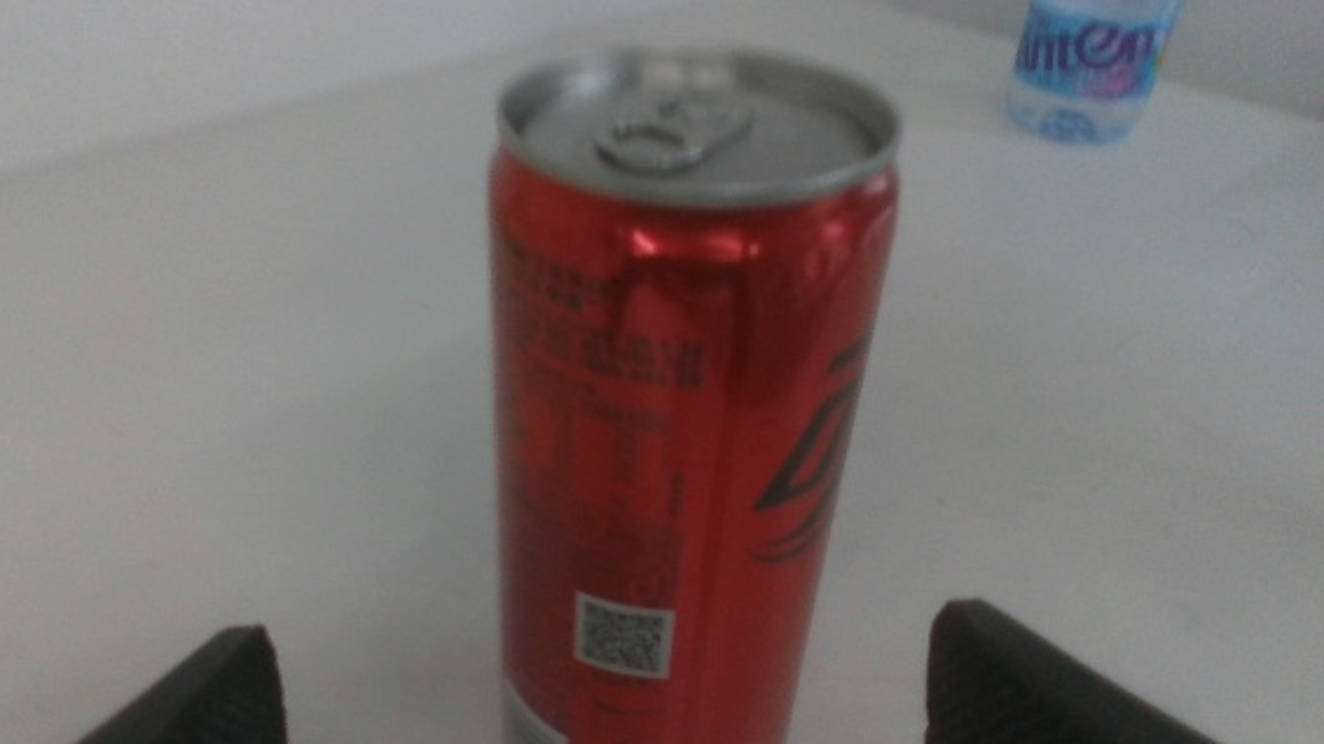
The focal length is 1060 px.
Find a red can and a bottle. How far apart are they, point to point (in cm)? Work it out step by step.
Red can: at (698, 178), depth ≈ 13.3 cm
Bottle: at (1093, 38), depth ≈ 47.0 cm
Offset in the image plane ≈ 25.2 cm
Depth offset = 47.0 - 13.3 = 33.7 cm
Straight-line distance = √(offset in the image plane² + depth offset²) = √(25.2² + 33.7²) = 42.1 cm
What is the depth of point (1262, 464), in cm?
30.9
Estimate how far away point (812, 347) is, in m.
0.140
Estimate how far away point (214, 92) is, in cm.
51.3
